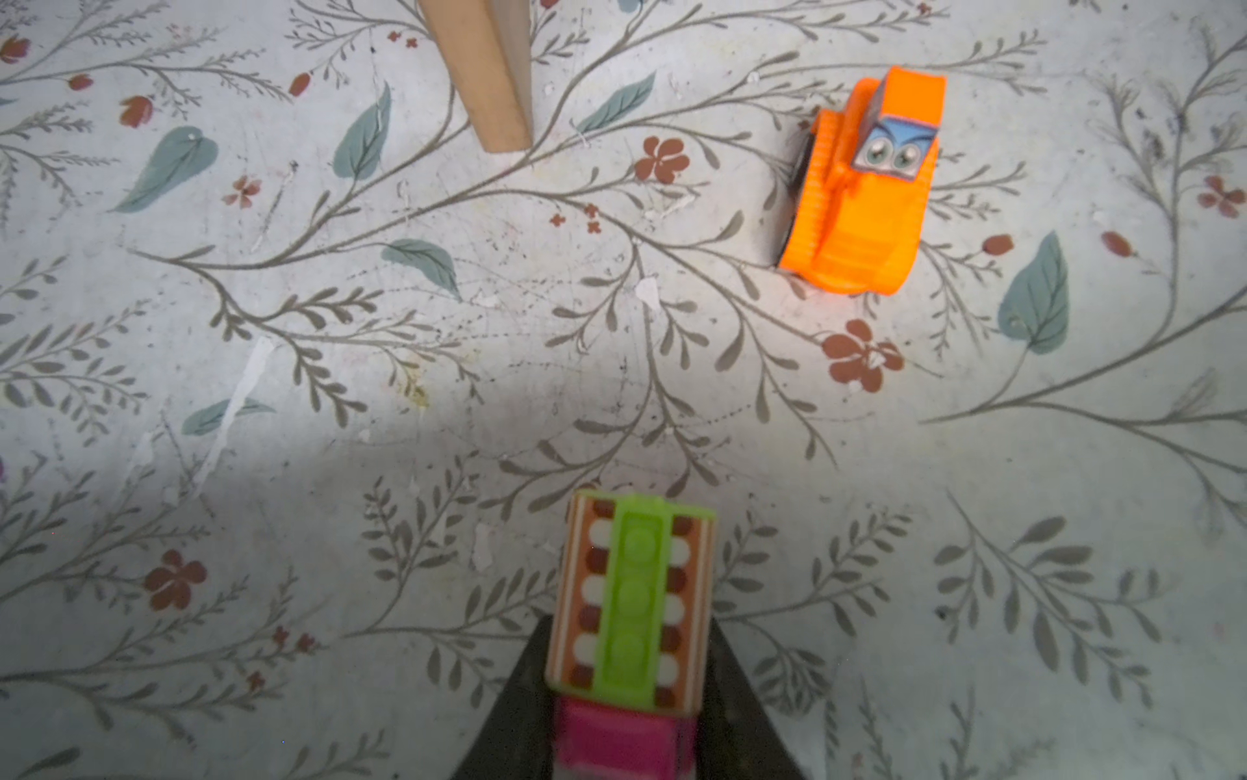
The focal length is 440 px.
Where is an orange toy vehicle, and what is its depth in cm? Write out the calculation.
Pixel: (864, 189)
Endpoints: (807, 164), (929, 195)
Span in pixels = sqrt((929 - 807)^2 + (195 - 164)^2) = 126 px
Actual span: about 2.9 cm
Distance from the camera = focal length * actual span / span in pixels = 440 * 2.9 / 126 = 10.1 cm
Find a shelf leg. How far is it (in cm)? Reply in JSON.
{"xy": [492, 73], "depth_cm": 10.6}
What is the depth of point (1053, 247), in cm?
11.8
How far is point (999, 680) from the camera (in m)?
0.096
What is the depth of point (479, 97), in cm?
11.2
